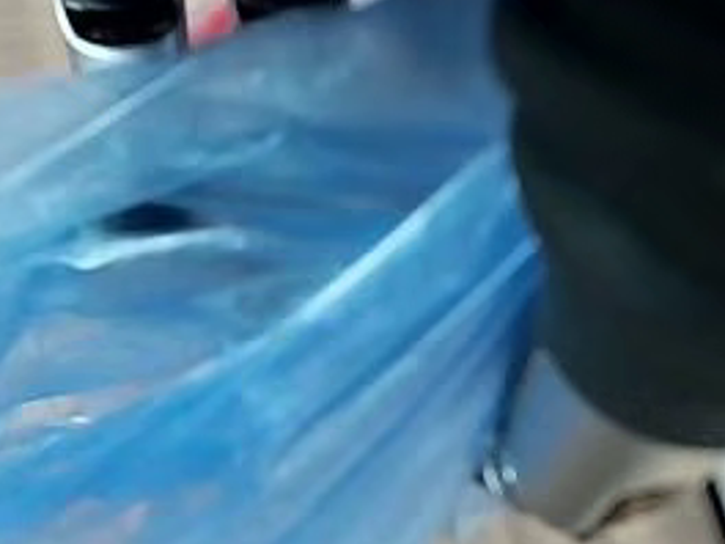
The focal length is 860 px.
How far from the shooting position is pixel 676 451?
94mm

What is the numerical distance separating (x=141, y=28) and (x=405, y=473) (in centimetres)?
6.7

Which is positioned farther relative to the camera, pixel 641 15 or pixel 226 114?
pixel 226 114

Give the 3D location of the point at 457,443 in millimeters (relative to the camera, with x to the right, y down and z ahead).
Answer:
(14, 25, 120)

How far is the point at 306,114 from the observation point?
0.120 m

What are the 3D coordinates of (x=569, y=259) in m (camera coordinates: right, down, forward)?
(0.020, -0.001, 0.083)

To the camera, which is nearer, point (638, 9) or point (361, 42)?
point (638, 9)

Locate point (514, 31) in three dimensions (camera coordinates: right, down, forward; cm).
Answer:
(1.2, -1.9, 7.0)

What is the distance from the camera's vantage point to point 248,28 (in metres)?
0.111

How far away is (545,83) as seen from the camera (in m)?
0.069

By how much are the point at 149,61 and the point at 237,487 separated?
0.190ft

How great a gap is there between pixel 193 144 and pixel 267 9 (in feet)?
0.095

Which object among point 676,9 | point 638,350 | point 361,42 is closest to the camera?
point 676,9

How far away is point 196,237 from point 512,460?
56mm

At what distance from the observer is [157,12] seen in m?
0.106

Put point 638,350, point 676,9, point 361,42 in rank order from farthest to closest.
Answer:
point 361,42
point 638,350
point 676,9

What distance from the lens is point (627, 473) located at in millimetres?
102

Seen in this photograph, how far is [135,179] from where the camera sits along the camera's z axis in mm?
130

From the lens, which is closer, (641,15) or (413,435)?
(641,15)

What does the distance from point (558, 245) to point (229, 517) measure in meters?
0.060

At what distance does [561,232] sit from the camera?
8.1cm

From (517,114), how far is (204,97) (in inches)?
2.34

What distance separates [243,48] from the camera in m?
0.115
